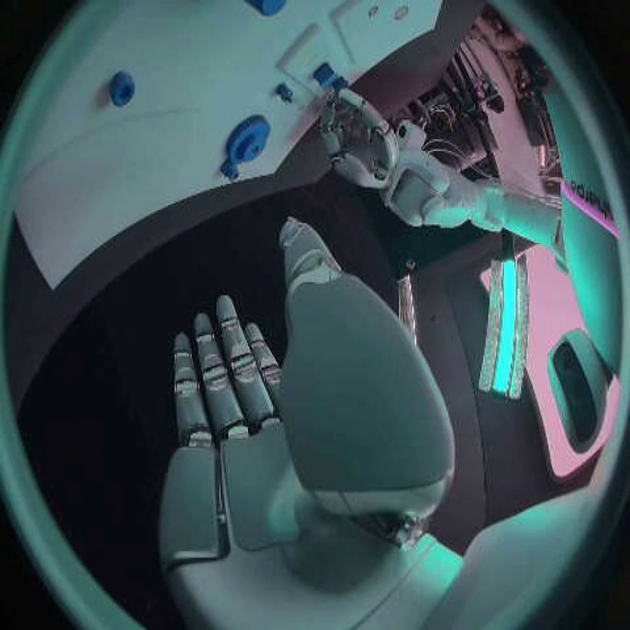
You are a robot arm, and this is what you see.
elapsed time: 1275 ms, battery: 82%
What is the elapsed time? 1275 ms
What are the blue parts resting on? A pale tabletop
Looking at this photo, what's the depth of the gear at x=246, y=138 in cm? Just the number. 16.4
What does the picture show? A fisheye view shows a grey robotic hand in the foreground, with another robotic hand reaching toward blue parts on a pale tabletop.
